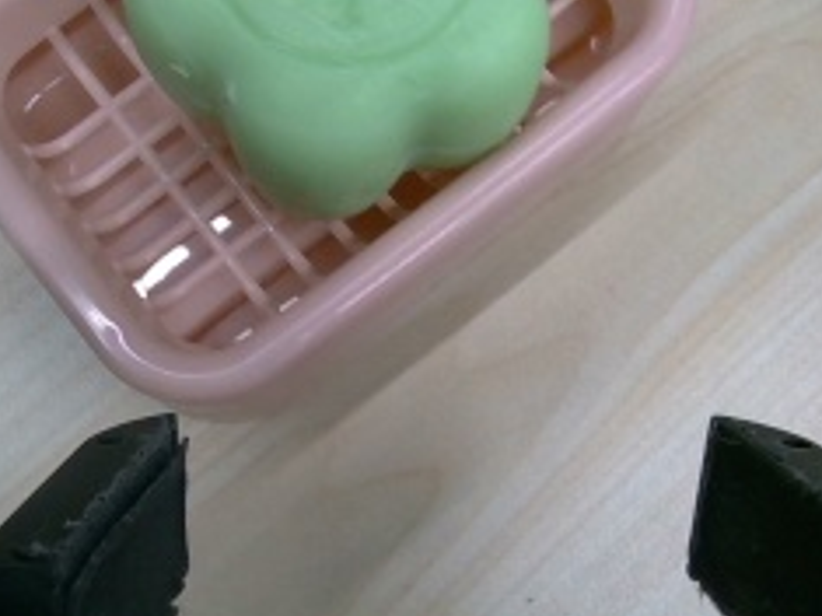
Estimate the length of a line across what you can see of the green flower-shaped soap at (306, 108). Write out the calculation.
Real size ≈ 5.3 cm
Edges: (187, 108), (526, 108)
Size in the image = 526 − 187 = 339 px
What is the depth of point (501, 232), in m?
0.158
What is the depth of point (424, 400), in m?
0.157
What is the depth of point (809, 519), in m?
0.077
